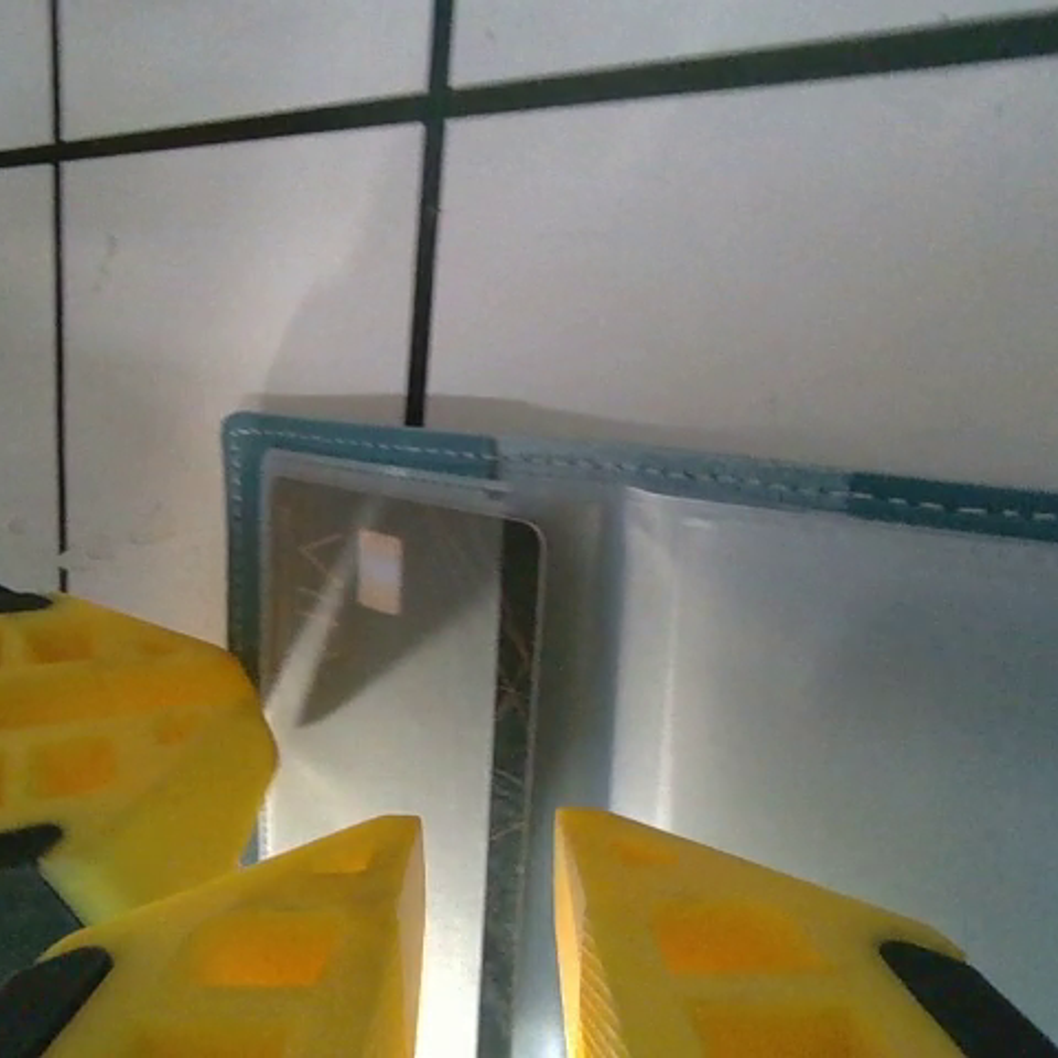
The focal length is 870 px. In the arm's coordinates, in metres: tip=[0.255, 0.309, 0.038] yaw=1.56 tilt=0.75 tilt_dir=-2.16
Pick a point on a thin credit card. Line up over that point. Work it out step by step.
Thin credit card: pixel (402, 607)
Going straight down, the gripper lands at: (576, 805)
Offset right in the picture ~ -0.028 m
Offset up in the picture ~ 0.023 m
Picture right, in the arm's axes = (cos(yaw), sin(yaw)) = (cos(1.56), sin(1.56)) = (0.011, 1.000)
Picture up, in the arm's axes = (-sin(yaw), cos(yaw)) = (-1.000, 0.011)
Move = offset right * picture right + offset up * picture up = -0.028 * (0.011, 1.000) + 0.023 * (-1.000, 0.011) = (-0.023, -0.028) m
Target = tip + move = (0.255, 0.309) + (-0.023, -0.028) = (0.232, 0.281) m
Distance to move = sqrt((-0.023)**2 + (-0.028)**2) = 0.036 m
Lined up before moving (within 0.02 m)? 0.036 >= 0.02, so no
